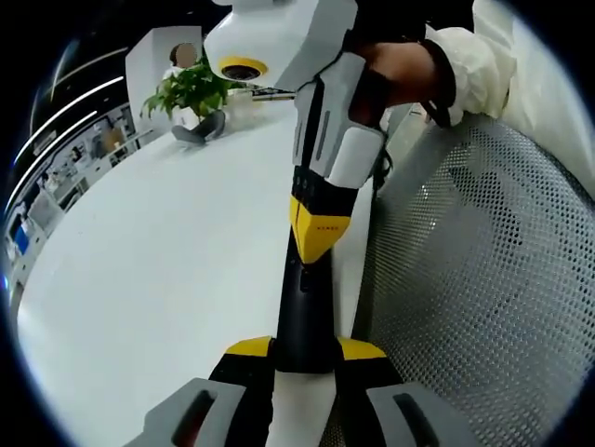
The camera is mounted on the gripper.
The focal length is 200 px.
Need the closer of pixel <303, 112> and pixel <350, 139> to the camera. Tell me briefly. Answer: Closer: pixel <350, 139>
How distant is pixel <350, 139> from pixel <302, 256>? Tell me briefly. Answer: About 3.2 inches apart.
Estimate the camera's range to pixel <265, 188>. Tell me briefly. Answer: Estimated at 10.3 inches.
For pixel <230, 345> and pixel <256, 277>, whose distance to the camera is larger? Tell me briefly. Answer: Pixel <256, 277> is farther.
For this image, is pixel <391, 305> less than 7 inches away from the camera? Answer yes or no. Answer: Yes
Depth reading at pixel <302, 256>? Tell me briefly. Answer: Maybe 5.1 inches.
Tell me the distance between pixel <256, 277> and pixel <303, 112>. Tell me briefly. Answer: They're about 5.3 inches apart.
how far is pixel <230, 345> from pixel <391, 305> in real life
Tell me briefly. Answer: Approximately 4.9 inches.
